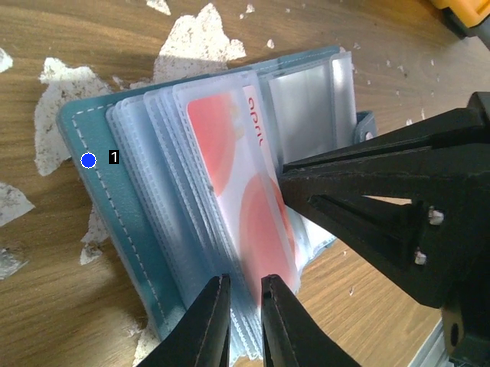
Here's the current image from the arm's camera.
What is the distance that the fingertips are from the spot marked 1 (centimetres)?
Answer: ~6.2 centimetres
